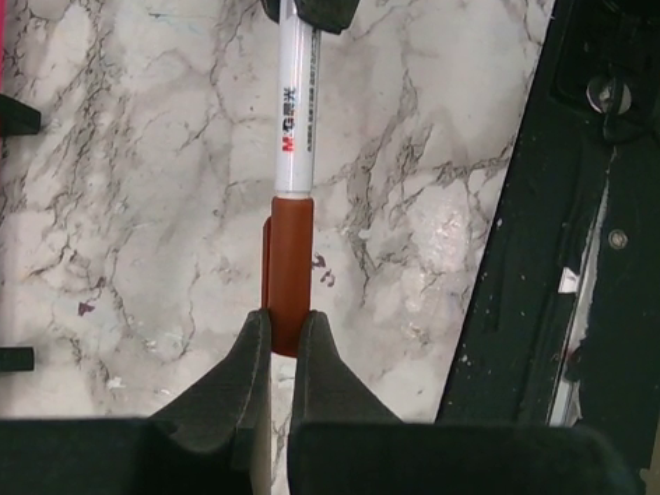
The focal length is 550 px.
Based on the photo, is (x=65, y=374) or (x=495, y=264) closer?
(x=65, y=374)

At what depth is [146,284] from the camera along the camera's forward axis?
314 millimetres

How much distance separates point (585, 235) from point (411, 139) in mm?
125

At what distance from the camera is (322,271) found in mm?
326

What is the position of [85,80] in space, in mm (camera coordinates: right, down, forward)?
(-153, -105, 340)

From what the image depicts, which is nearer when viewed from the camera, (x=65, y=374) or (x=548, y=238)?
(x=65, y=374)

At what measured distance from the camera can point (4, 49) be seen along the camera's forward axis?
1.112ft

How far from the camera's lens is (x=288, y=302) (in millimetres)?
140

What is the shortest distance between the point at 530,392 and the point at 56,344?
0.273 metres

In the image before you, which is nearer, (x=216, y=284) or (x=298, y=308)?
(x=298, y=308)

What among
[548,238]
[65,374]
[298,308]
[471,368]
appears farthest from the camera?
[548,238]

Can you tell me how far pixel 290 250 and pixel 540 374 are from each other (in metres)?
0.241

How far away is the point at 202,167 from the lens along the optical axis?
334 millimetres

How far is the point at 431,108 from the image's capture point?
1.177 feet

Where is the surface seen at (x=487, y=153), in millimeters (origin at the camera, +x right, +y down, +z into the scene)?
(101, -60, 355)

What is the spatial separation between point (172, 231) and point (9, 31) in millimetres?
171

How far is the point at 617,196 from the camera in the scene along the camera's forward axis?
13.94 inches

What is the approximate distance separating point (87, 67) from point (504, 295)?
0.295 metres

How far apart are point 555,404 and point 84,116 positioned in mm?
331

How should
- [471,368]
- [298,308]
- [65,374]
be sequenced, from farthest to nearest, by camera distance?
[471,368] > [65,374] > [298,308]

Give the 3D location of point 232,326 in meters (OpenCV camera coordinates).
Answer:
(-0.056, 0.045, 0.313)

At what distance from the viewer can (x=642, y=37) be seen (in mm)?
374

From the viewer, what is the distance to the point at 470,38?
374 mm
